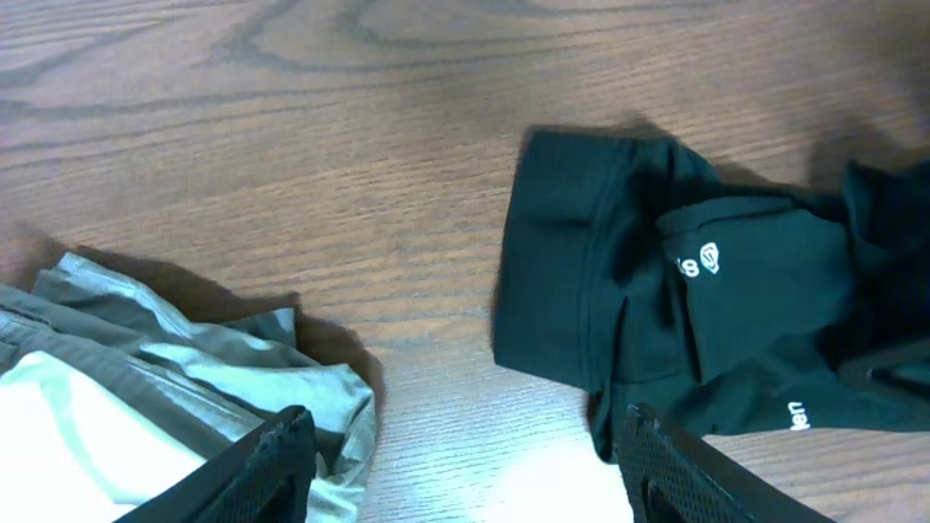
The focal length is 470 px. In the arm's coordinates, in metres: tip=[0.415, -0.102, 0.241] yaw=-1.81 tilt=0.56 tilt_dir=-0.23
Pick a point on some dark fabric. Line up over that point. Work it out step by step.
Dark fabric: at (695, 292)
Spot straight below the gripper: (468, 344)
Offset right in the picture ≈ 0.128 m
Offset up in the picture ≈ 0.035 m
Picture right, in the arm's axes = (cos(yaw), sin(yaw)) = (cos(-1.81), sin(-1.81)) = (-0.237, -0.972)
Picture up, in the arm's axes = (-sin(yaw), cos(yaw)) = (0.972, -0.237)
Move = offset right · picture right + offset up · picture up = 0.128 · (-0.237, -0.972) + 0.035 · (0.972, -0.237) = (0.004, -0.133) m
Target = tip + move = (0.415, -0.102) + (0.004, -0.133) = (0.419, -0.235) m
Distance to move = √(0.004² + (-0.133)²) = 0.133 m
Lined up already (within 0.02 m)? 0.133 ≥ 0.02, so no
